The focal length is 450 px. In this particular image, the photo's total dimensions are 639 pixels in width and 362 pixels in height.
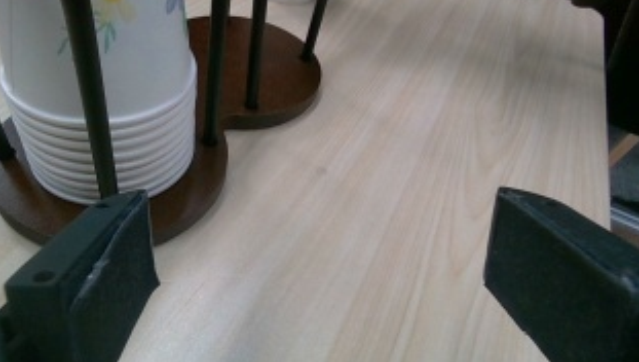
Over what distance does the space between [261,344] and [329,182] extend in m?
0.094

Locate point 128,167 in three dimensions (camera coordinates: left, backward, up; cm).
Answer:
(7.3, -16.5, 0.5)

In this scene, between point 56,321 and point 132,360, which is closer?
point 56,321

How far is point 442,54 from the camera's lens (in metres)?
0.352

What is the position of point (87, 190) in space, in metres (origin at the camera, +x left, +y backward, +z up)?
(0.093, -0.170, -0.004)

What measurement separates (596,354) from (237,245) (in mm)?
145

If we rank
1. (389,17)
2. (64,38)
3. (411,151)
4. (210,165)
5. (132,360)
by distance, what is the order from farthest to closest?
(389,17) → (411,151) → (210,165) → (132,360) → (64,38)

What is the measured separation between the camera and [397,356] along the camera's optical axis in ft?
0.573

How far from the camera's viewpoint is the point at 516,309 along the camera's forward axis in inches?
3.61

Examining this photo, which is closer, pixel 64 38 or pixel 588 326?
pixel 588 326

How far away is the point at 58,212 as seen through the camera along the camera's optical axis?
171mm

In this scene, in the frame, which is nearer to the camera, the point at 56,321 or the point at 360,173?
the point at 56,321

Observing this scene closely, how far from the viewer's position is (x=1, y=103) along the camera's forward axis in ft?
0.715

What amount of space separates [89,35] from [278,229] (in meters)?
0.120

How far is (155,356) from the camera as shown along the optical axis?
153mm

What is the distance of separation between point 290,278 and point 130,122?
90 mm

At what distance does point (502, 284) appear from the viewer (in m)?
0.096

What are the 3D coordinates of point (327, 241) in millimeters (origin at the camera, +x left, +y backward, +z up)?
(-3, -205, -28)

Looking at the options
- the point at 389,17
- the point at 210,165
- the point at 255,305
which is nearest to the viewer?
the point at 255,305

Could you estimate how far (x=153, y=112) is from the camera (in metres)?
0.156

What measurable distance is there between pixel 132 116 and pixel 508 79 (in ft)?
0.940

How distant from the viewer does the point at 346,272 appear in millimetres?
196

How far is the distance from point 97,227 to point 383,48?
0.297 meters
